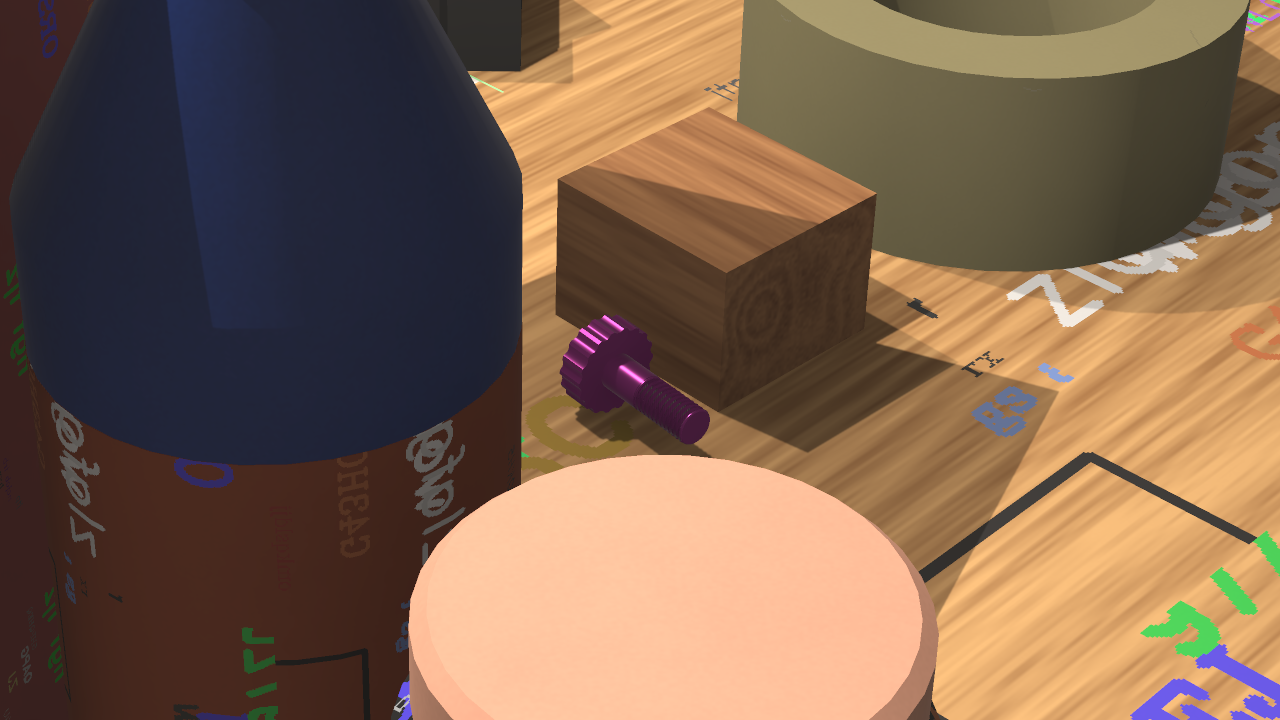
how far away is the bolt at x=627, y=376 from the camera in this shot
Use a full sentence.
In camera coordinates, the bolt at x=627, y=376 has a depth of 21.2 in.
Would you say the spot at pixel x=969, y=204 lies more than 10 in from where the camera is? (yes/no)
Yes
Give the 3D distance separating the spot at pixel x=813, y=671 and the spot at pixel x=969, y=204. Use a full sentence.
The 3D distance between the spot at pixel x=813, y=671 and the spot at pixel x=969, y=204 comes to 12.0 in.
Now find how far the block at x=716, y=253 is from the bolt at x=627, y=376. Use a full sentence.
The 3D distance between the bolt at x=627, y=376 and the block at x=716, y=253 comes to 1.2 in.
